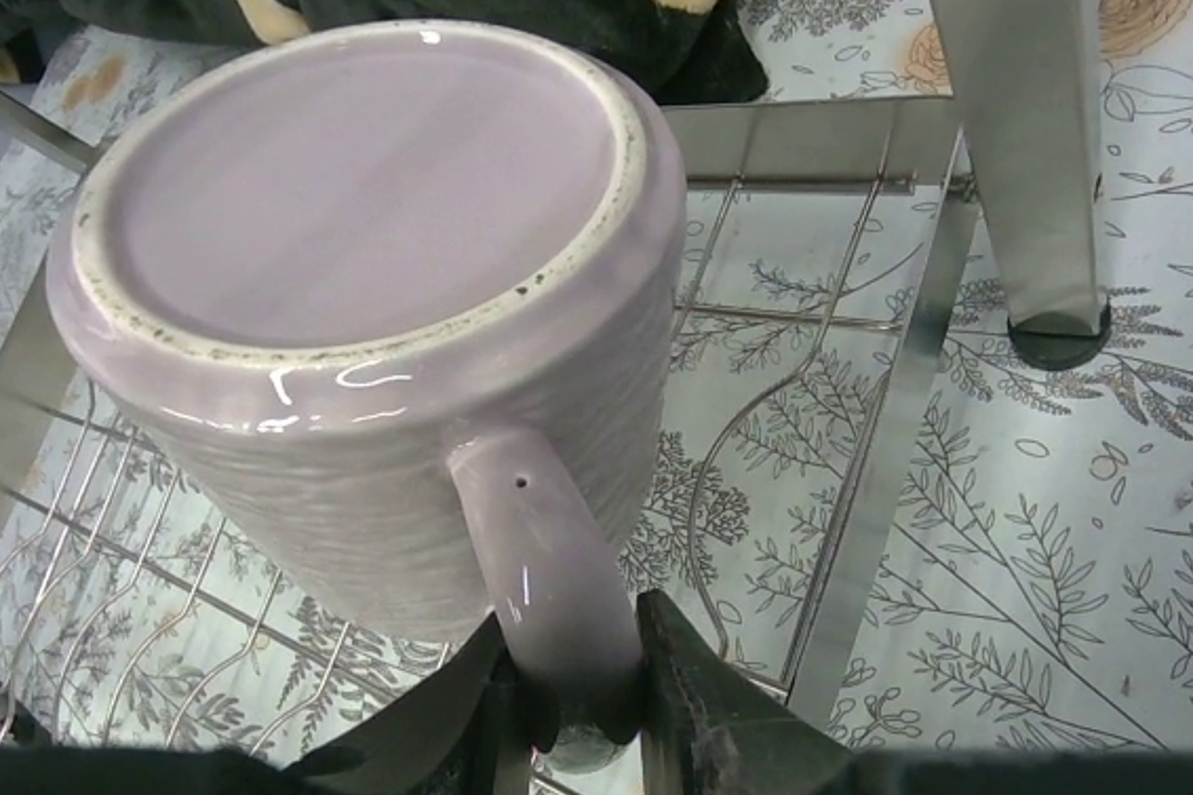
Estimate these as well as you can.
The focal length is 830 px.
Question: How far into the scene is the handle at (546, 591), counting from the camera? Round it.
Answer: Looking through the camera, the handle at (546, 591) is about 4 in away.

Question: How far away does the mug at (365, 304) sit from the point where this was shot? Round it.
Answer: The mug at (365, 304) sits 4 in from the camera.

